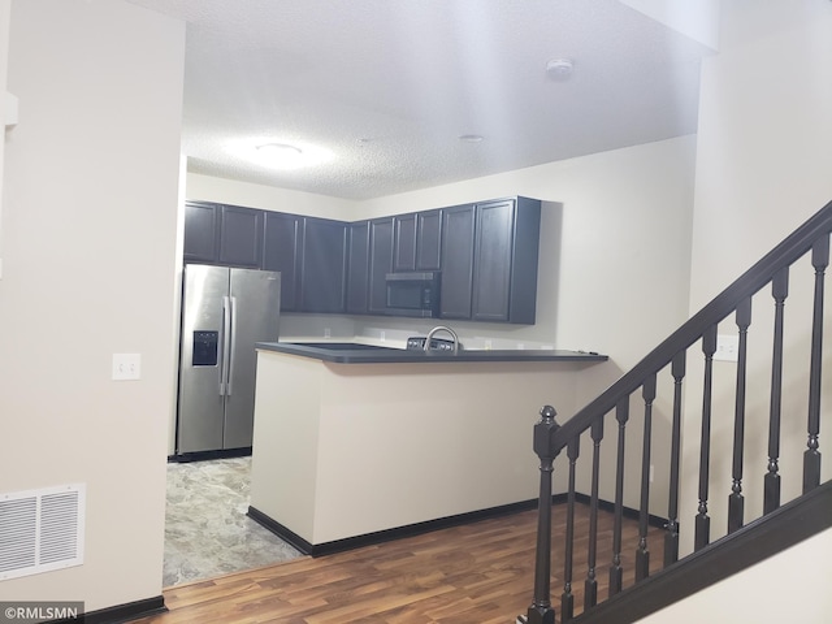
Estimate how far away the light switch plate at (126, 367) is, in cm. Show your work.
Edges: (111, 367), (140, 367)
Actual span ≈ 12.3 cm
Span in the image = 140 − 111 = 29 px
Focal length ≈ 610 px
Distance from the camera = focal length × actual span / span in the image = 610 × 12.3 / 29 = 258.7 cm
